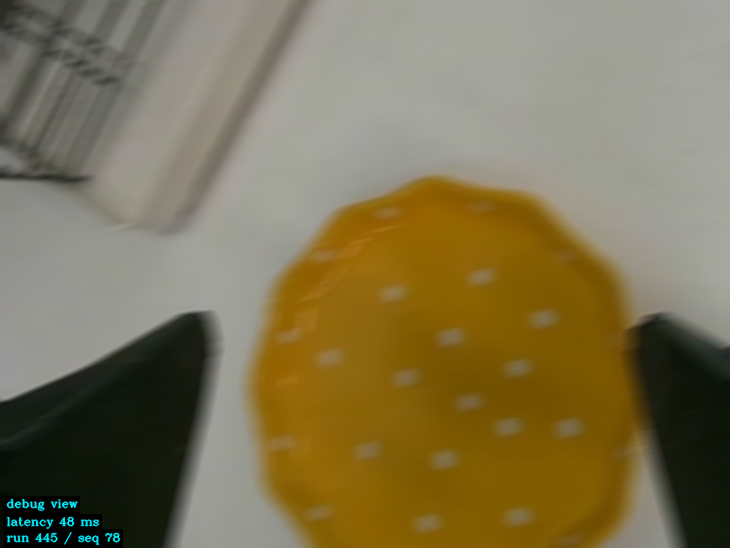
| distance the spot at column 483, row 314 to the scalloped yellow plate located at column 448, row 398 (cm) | 4 |
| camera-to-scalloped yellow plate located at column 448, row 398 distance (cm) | 33 |
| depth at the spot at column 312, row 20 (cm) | 41 |
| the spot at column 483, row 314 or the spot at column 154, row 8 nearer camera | spot at column 483, row 314 |
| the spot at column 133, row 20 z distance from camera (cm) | 46 |
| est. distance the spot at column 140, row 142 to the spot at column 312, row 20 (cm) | 13 |
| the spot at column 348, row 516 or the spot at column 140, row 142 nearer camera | spot at column 348, row 516 |
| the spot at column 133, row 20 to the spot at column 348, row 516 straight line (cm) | 33 |
